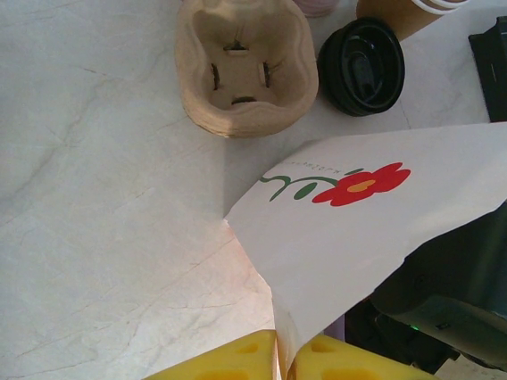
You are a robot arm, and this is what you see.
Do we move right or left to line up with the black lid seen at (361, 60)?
Right, I think.
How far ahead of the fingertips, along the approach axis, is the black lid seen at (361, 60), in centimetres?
32.2 centimetres forward.
